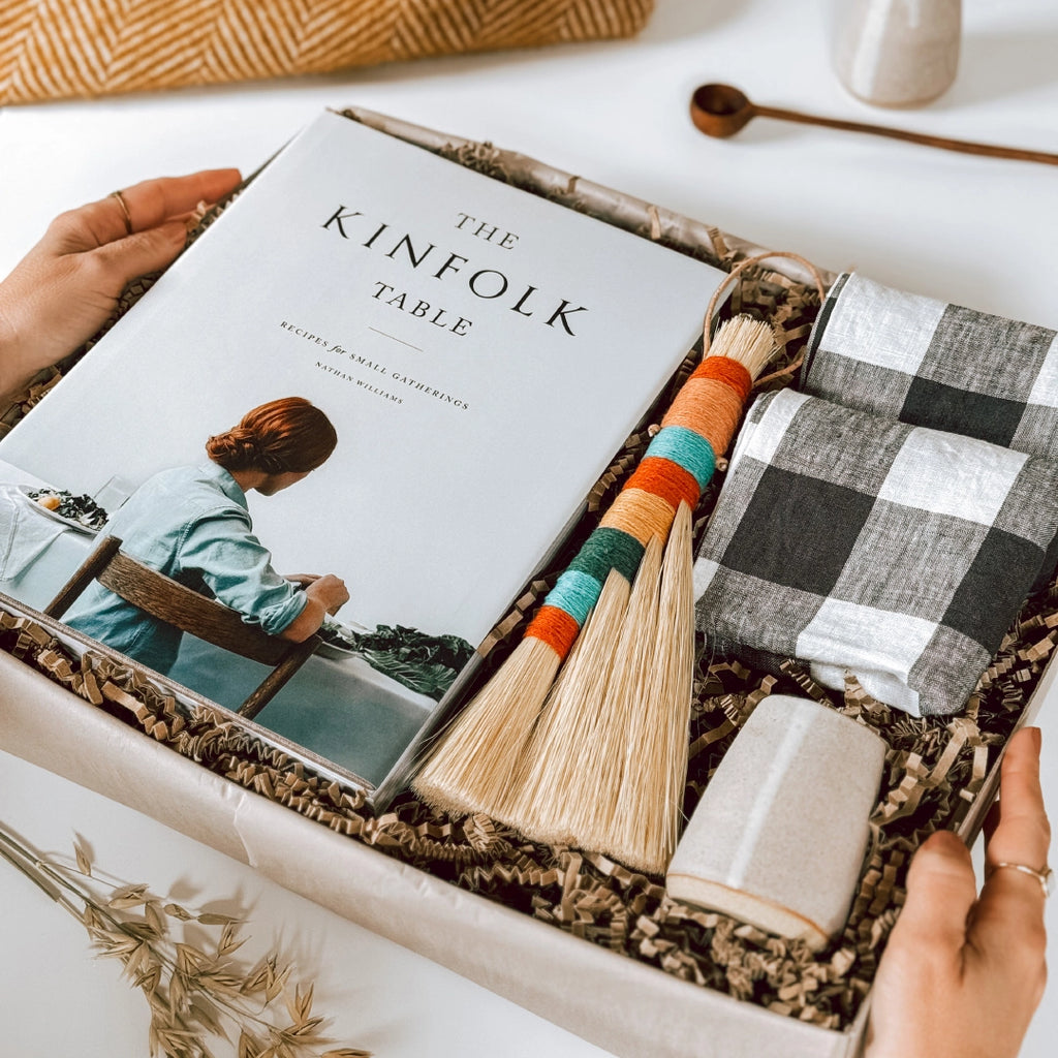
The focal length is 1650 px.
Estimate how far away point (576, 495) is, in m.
0.773
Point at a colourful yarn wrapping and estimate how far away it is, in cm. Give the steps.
Location: (650, 494)
Opposite edges: (546, 643), (743, 365)
Apparent span = √((743 - 546)² + (643 - 365)²) = 341 px
True span ≈ 15.8 cm
Distance from the camera = focal length · true span / apparent span = 1650 · 15.8 / 341 = 76.5 cm
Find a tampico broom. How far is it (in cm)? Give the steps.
Location: (573, 597)
Opposite edges: (442, 808), (764, 325)
Apparent span = √((764 - 442)² + (808 - 325)²) = 580 px
True span ≈ 26.3 cm
Distance from the camera = focal length · true span / apparent span = 1650 · 26.3 / 580 = 74.8 cm
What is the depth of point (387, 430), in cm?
78.6
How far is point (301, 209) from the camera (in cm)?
85.7
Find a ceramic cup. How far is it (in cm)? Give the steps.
Location: (783, 821)
Opposite edges: (743, 921), (832, 709)
Apparent span = √((832 - 743)² + (921 - 709)²) = 230 px
True span ≈ 9.3 cm
Distance from the camera = focal length · true span / apparent span = 1650 · 9.3 / 230 = 66.7 cm
